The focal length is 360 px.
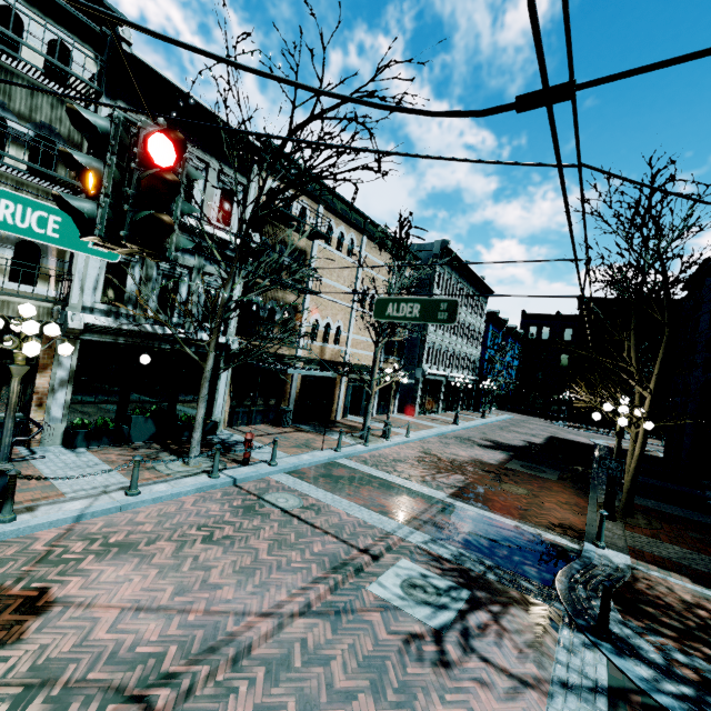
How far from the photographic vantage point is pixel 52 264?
9680 millimetres

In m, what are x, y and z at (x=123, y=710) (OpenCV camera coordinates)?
(-2.26, 3.47, 3.47)

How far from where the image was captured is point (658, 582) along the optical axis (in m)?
7.31

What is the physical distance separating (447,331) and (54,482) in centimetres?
2801

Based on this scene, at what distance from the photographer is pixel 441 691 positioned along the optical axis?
4199 mm

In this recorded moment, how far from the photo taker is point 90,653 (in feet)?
13.2

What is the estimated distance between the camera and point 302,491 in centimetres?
959

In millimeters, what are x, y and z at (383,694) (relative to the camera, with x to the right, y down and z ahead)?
(322, 3864, 4047)

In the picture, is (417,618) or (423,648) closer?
(423,648)

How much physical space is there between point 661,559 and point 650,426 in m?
3.55

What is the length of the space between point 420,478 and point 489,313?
31.6m

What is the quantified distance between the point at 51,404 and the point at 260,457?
5.89m

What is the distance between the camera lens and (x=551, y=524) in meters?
9.88

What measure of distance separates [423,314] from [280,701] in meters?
5.56

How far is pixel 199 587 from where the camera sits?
17.5 feet

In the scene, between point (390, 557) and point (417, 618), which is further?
point (390, 557)

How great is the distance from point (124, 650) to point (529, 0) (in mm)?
6395

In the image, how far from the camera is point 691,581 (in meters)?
7.59

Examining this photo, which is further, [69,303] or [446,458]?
[446,458]

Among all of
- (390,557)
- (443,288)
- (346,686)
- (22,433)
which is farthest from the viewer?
(443,288)

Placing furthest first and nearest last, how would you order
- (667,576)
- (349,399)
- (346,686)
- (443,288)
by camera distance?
(443,288), (349,399), (667,576), (346,686)

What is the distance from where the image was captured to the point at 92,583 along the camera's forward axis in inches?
200

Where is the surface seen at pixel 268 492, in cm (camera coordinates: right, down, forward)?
(-226, 355, 920)
